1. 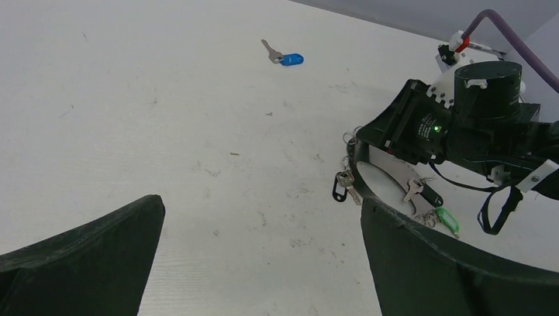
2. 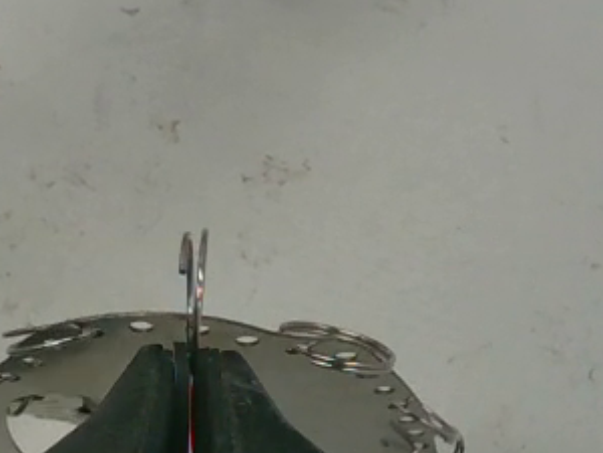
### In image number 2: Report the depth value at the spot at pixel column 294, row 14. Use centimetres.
54.3

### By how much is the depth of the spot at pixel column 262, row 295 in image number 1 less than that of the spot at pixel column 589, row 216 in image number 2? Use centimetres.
10.4

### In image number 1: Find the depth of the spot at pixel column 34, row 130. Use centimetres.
36.5

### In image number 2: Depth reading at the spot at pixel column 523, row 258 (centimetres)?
45.9

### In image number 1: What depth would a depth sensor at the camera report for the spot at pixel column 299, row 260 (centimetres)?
40.5

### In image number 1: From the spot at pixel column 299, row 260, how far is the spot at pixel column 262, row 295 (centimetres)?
6.3

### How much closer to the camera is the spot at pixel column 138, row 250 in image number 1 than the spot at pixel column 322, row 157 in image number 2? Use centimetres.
36.9

